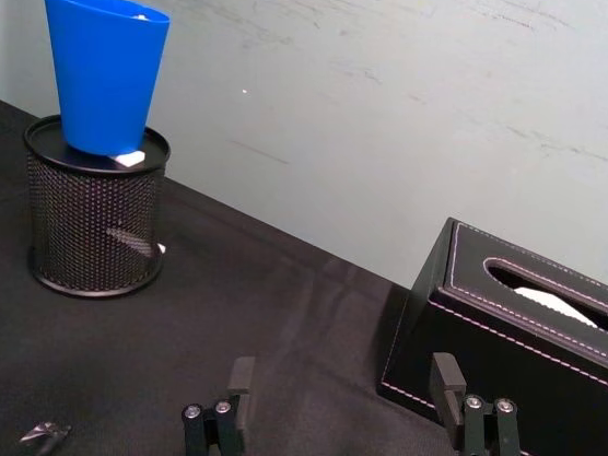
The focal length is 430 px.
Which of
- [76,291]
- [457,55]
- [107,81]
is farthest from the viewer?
[457,55]

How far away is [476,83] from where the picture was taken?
0.608 m

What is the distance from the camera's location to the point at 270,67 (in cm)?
69.5

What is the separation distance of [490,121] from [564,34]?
0.455 ft

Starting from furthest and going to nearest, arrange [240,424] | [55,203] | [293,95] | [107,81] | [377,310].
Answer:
1. [293,95]
2. [377,310]
3. [55,203]
4. [107,81]
5. [240,424]

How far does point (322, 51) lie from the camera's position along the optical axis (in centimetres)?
65.9

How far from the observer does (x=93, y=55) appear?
22.2 cm

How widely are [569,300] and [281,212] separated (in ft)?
1.780

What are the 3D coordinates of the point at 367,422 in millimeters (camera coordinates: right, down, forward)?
(41, 124, 272)

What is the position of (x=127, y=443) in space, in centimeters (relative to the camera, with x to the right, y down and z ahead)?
(-8.9, 10.9, 21.7)

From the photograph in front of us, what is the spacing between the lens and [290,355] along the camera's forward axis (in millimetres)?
302

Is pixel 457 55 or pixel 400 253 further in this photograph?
pixel 400 253

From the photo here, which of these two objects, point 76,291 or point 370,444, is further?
point 76,291

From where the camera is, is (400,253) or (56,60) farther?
(400,253)

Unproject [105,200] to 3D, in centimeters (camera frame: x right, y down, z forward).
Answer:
(-11.8, -1.6, 25.6)

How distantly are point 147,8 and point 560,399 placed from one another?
0.345m

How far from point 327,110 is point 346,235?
0.219 m

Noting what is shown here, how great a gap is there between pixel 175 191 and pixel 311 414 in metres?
0.278

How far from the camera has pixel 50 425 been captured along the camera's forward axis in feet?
0.693

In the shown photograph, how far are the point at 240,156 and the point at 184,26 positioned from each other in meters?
0.232

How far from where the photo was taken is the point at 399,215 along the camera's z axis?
0.721 meters

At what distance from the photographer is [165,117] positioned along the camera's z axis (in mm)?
796

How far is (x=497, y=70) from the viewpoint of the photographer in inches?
23.36
